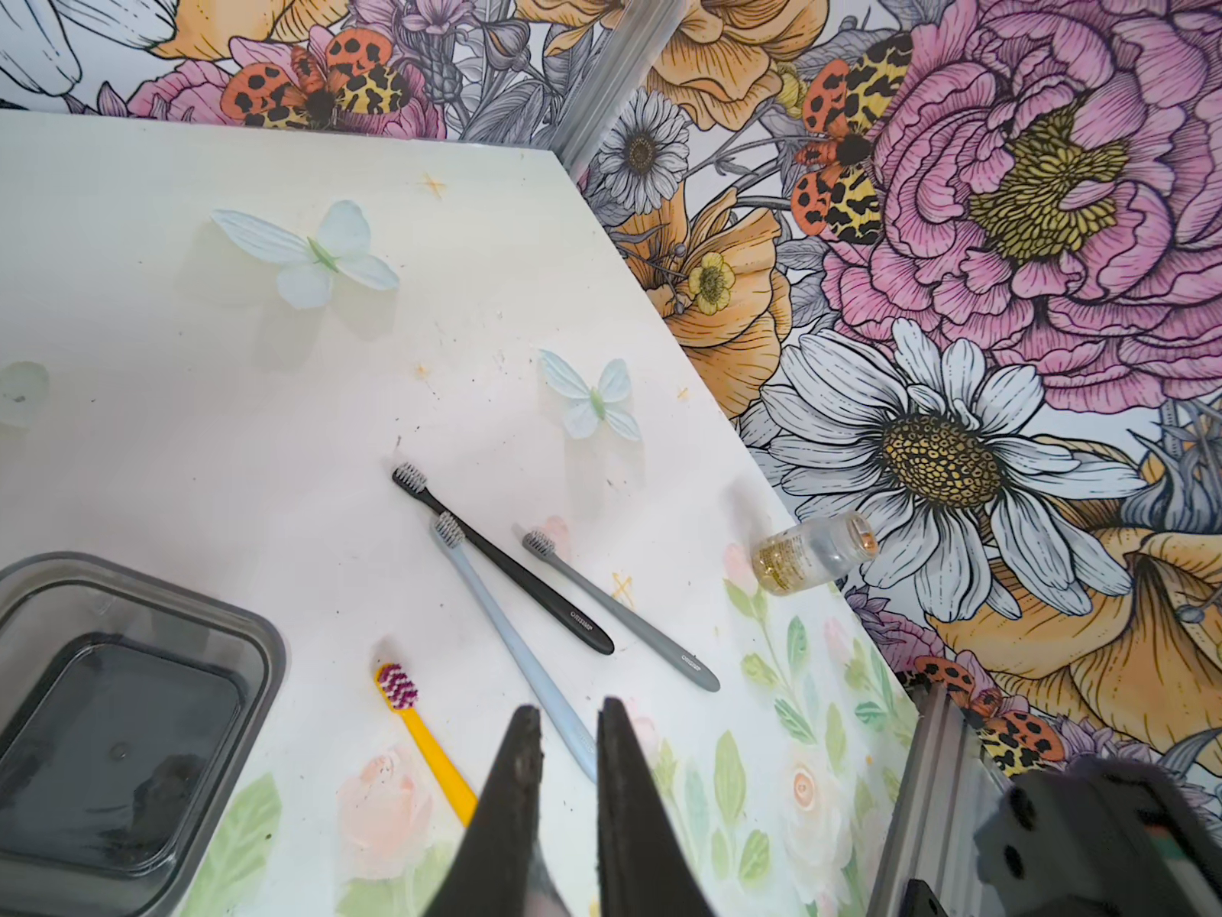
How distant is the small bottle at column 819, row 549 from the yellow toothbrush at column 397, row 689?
Approximately 34.7 cm.
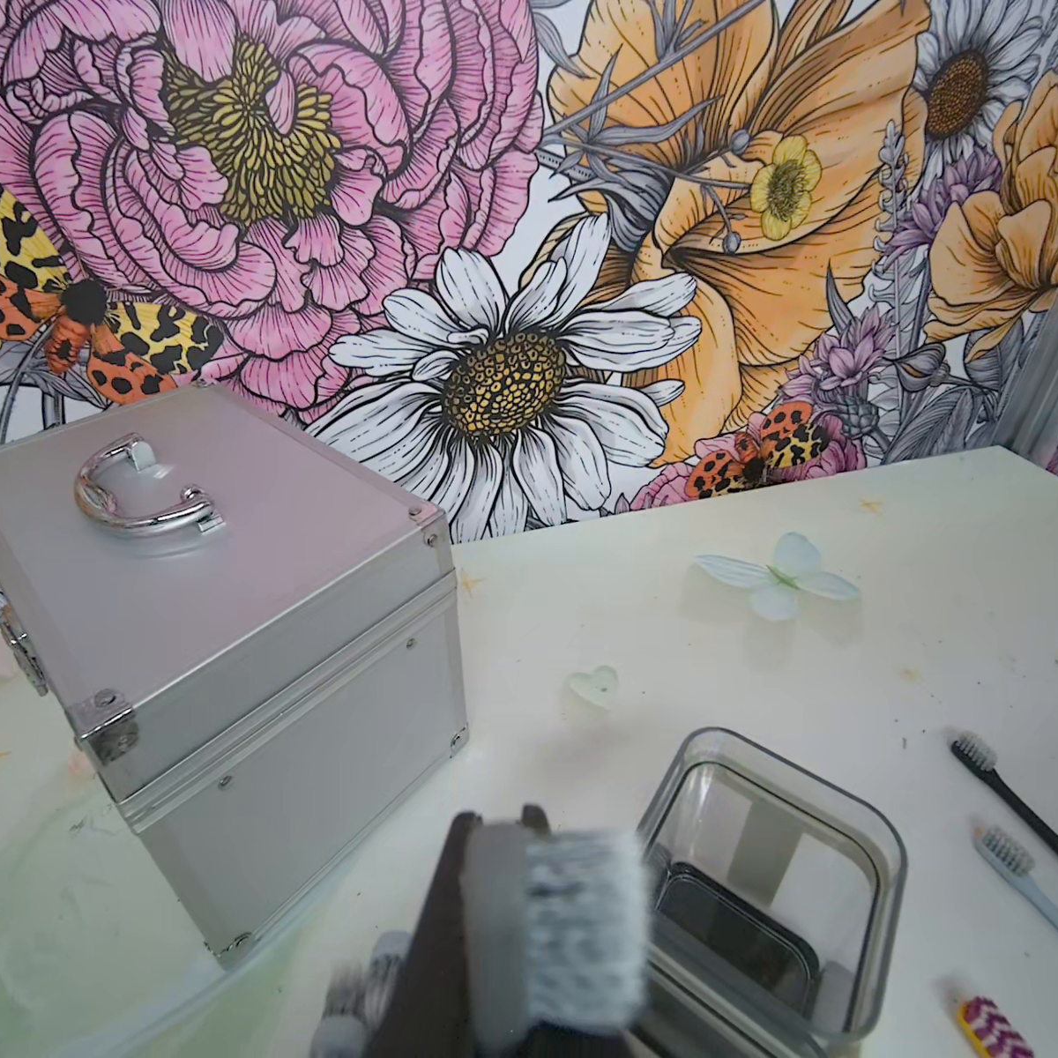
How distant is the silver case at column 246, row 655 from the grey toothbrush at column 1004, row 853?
Approximately 37.0 cm.
